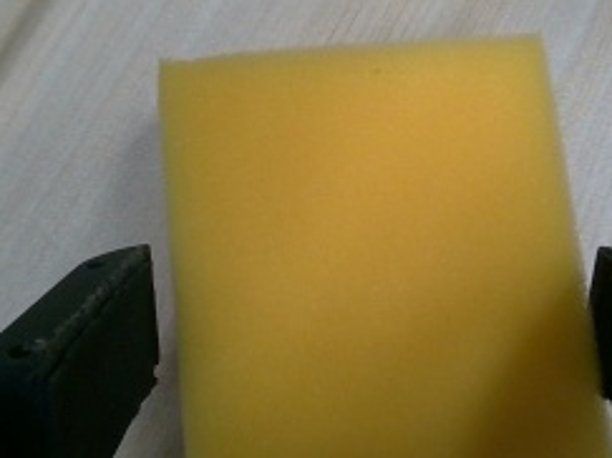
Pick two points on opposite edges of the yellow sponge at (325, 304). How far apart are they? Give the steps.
True size ≈ 6.3 cm
Edge pixels: (180, 315), (580, 286)
Size in the image = √((580 - 180)² + (315 - 286)²) = 401 px
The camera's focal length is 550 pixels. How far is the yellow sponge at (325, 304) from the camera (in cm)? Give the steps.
Depth = focal length × true size / size in the image = 550 × 6.3 / 401 = 8.6 cm
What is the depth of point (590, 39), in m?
0.133
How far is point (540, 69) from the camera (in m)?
0.100
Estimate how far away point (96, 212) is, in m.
0.118
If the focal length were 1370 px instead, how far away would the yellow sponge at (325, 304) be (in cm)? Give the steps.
Depth = focal length × true size / size in the image = 1370 × 6.3 / 401 = 21.5 cm
